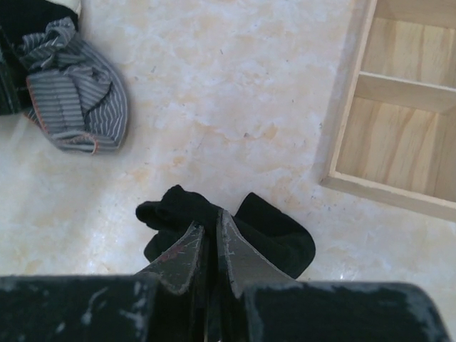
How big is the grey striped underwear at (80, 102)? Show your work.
Real size ≈ 17.1 cm
Edges: (23, 40), (119, 145)
Size in the image = sqrt((119 - 23)^2 + (145 - 40)^2) = 142 px
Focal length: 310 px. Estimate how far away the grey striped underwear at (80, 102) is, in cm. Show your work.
Depth = focal length * real size / size in the image = 310 * 17.1 / 142 = 37.3 cm
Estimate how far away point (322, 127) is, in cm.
35.1
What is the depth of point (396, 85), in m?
0.305
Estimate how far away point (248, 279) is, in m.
0.071
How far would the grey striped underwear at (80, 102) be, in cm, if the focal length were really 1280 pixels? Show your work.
Depth = focal length * real size / size in the image = 1280 * 17.1 / 142 = 154.1 cm
